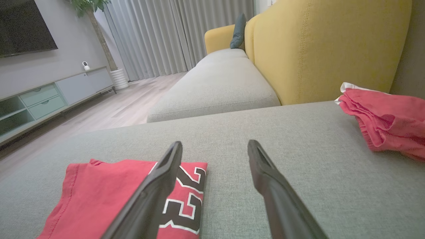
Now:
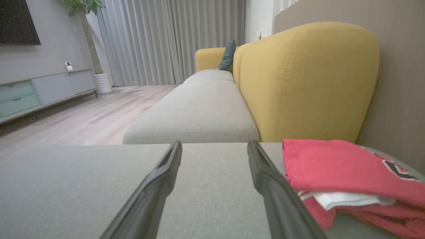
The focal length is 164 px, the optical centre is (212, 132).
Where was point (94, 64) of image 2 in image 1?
[109, 61]
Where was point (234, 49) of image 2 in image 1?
[244, 25]
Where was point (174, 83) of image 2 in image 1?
[186, 70]
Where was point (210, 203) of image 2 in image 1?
[239, 155]
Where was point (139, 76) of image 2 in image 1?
[152, 67]
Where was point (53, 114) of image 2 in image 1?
[79, 113]
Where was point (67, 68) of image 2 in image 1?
[84, 68]
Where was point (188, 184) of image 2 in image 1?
[215, 142]
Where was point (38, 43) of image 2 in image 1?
[55, 47]
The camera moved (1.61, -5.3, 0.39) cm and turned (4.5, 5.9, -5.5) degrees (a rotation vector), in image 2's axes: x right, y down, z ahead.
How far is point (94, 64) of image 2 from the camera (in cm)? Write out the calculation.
Match in image 1: (109, 61)
Lens distortion: small
With the camera's turn undone = (109, 61) rotated by (-4.5, -5.9, 5.5) degrees = (95, 61)
Parallax in y = 61 - 64 = -3 px, too small to triangulate
Depth by eye ~ 298.5 cm
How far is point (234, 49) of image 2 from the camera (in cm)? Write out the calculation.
Match in image 1: (244, 25)
Lens distortion: small
With the camera's turn undone = (244, 25) rotated by (-4.5, -5.9, 5.5) degrees = (235, 47)
Parallax in y = 47 - 49 = -2 px, too small to triangulate
Depth by eye ~ 225.5 cm
